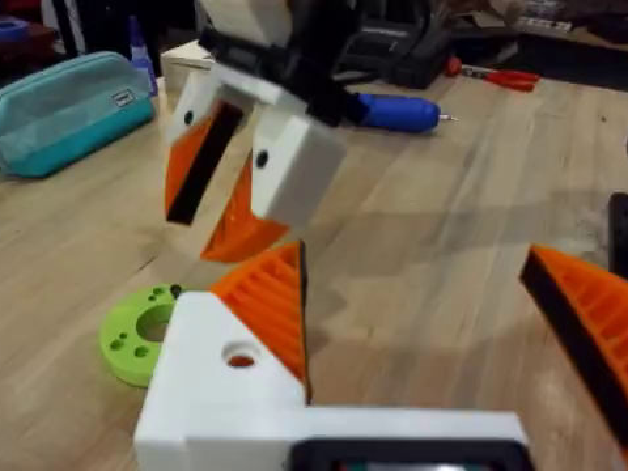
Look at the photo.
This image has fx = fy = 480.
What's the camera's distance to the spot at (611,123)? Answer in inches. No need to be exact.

Its depth is about 29 inches.

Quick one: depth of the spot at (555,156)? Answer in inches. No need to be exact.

25 inches from the camera.

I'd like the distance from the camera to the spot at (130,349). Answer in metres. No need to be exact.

That's 0.33 metres.

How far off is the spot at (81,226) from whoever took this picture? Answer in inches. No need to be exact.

19 inches or so.

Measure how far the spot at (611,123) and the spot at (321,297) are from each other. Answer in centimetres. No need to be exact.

It's about 58 centimetres.

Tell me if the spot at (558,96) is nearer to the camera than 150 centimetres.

Yes

